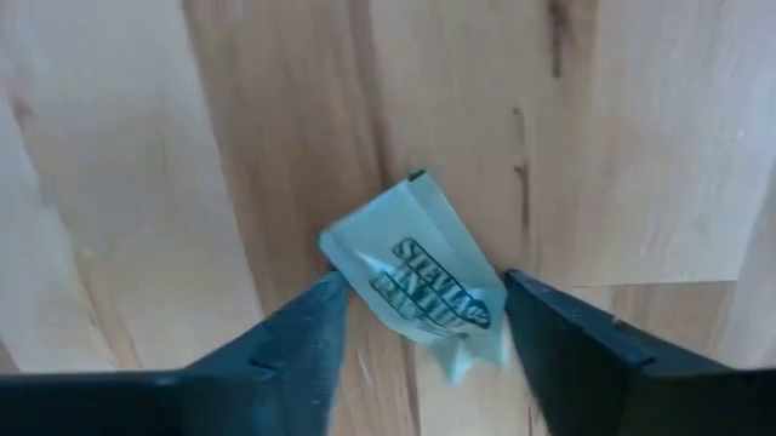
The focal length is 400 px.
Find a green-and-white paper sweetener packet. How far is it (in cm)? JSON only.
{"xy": [403, 250], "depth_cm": 9.3}
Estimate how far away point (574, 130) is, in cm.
8.1
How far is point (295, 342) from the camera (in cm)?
6.8
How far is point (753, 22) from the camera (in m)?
0.07
